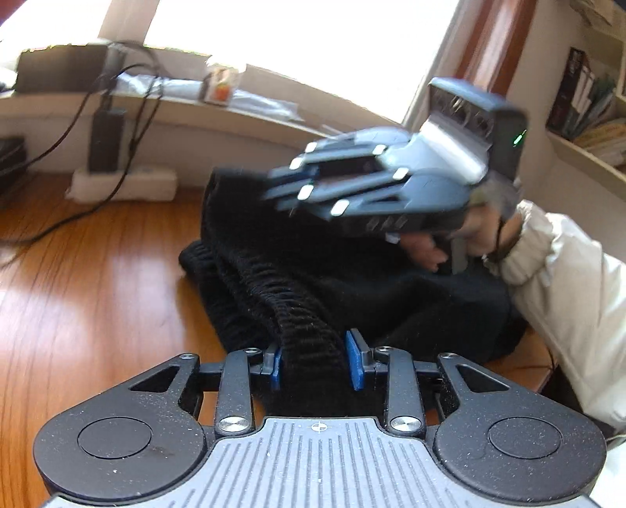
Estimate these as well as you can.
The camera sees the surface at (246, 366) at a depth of 8.8 centimetres.
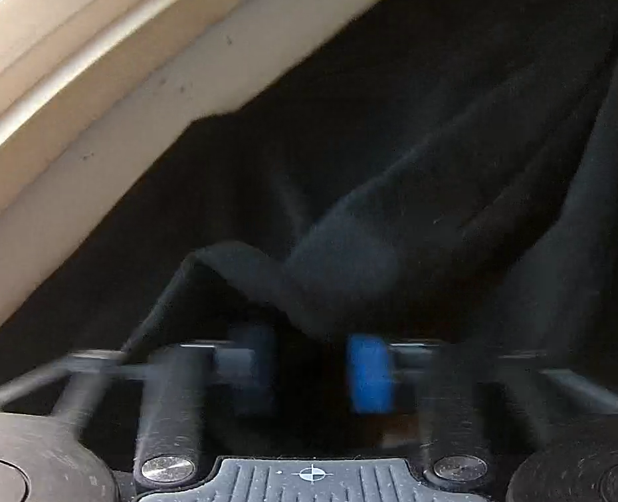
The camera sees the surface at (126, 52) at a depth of 25.5 centimetres.
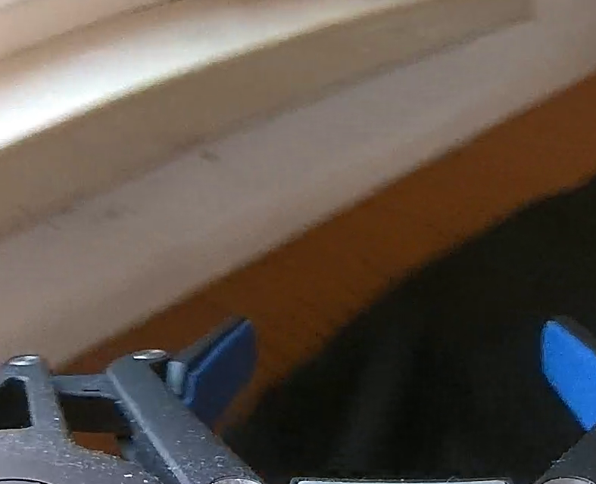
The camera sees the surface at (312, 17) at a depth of 22.0 centimetres.
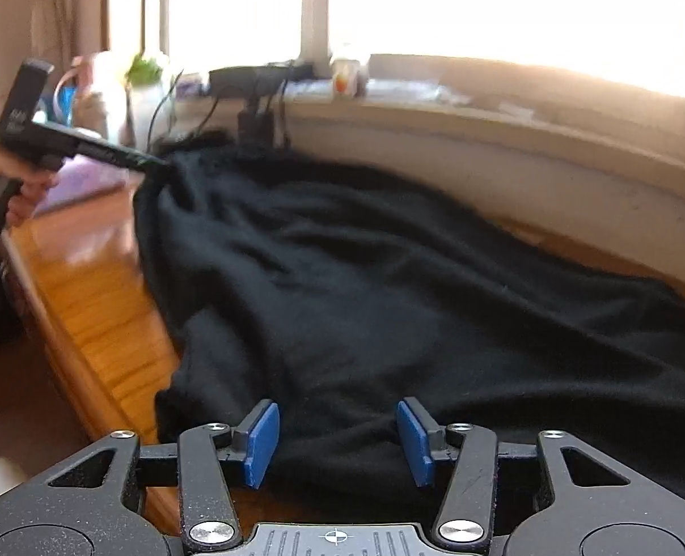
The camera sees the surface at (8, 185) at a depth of 30.9 centimetres.
